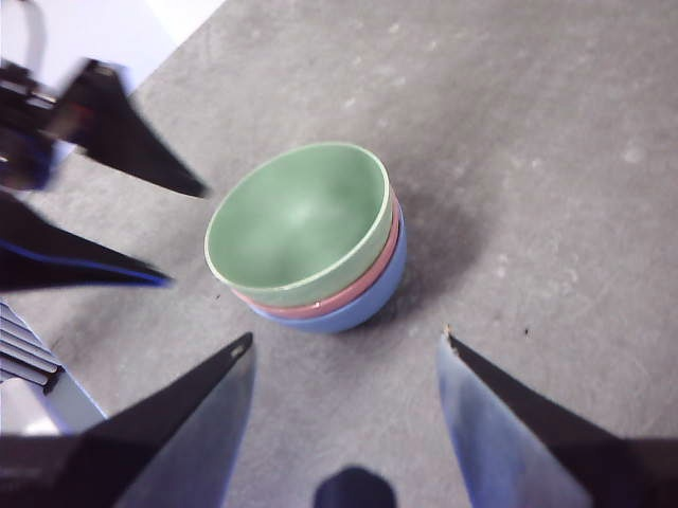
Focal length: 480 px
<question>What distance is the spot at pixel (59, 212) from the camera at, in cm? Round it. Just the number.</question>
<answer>69</answer>
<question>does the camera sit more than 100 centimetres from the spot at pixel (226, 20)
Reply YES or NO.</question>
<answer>NO.</answer>
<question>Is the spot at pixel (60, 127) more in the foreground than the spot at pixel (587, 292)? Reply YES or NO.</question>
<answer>YES.</answer>
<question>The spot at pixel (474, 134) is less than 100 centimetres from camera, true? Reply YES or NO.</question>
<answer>YES.</answer>
